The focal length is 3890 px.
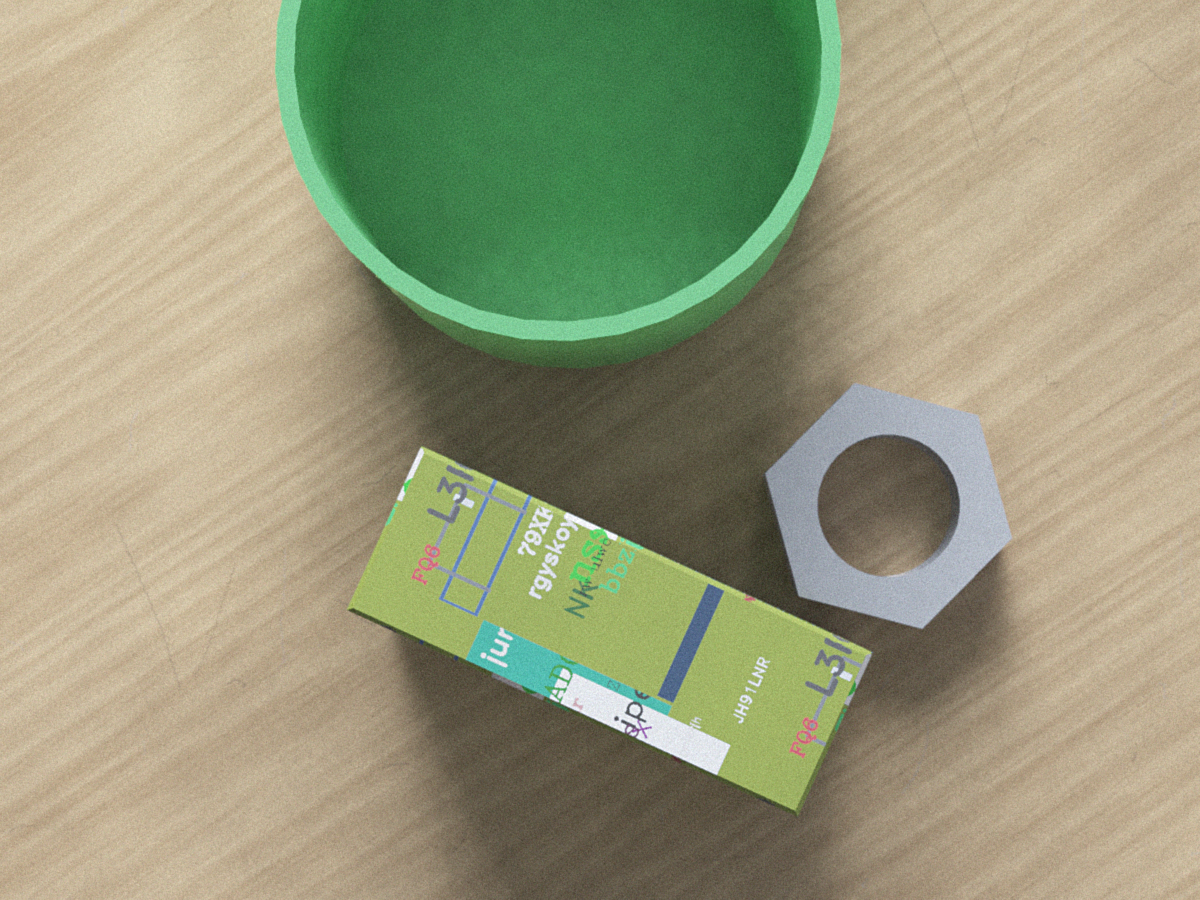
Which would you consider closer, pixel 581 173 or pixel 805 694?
pixel 805 694

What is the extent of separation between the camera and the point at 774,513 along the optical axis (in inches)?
27.11

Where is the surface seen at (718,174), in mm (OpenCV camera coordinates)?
(21, -49, 696)

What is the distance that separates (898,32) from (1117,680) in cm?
12.3

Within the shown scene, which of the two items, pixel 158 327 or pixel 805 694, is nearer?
pixel 805 694

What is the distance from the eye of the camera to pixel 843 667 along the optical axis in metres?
0.612

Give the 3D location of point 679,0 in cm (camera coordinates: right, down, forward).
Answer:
(1.4, -8.1, 69.7)

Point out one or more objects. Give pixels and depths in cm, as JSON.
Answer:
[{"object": "box", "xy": [609, 631], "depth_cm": 61.3}]

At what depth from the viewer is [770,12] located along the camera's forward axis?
2.286ft

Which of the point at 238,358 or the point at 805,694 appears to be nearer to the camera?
the point at 805,694

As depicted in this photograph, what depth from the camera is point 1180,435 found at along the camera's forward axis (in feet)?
2.290

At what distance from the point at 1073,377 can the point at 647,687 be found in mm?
126

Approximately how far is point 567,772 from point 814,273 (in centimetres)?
10.0

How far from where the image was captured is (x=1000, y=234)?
69.9cm

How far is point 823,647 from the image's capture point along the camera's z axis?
2.009 ft

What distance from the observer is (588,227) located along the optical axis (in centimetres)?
69.6

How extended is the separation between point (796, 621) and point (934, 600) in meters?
0.070

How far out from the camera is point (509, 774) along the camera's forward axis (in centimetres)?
69.8
